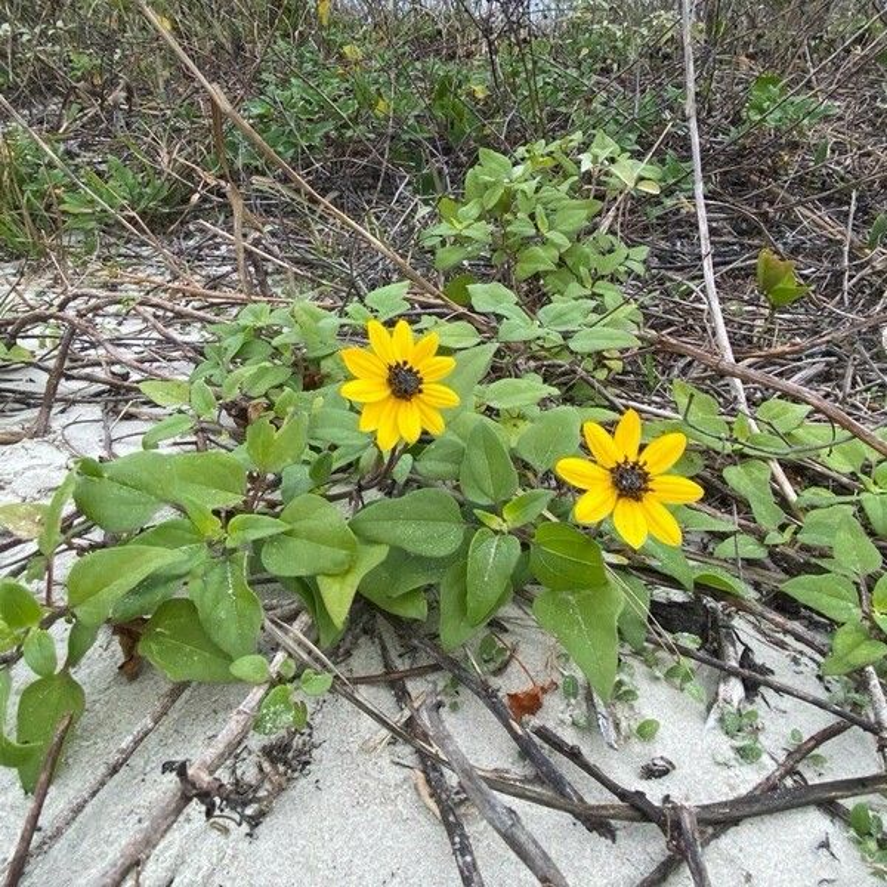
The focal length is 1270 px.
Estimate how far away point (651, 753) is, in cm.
66.7
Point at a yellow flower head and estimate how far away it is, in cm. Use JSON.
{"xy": [630, 481], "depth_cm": 63.6}
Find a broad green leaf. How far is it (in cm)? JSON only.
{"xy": [45, 719], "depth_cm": 62.5}
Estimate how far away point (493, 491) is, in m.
0.68
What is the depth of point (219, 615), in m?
0.63
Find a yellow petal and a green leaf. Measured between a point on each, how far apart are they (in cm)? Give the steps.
Yellow petal: pixel (676, 490), depth ≈ 63.6 cm
Green leaf: pixel (586, 630), depth ≈ 64.4 cm
Difference in the image plane ≈ 8.4 cm
Depth difference = 64.4 - 63.6 = 0.8 cm
Distance = sqrt(difference in the image plane^2 + depth difference^2) = sqrt(8.4^2 + 0.8^2) = 8.4 cm
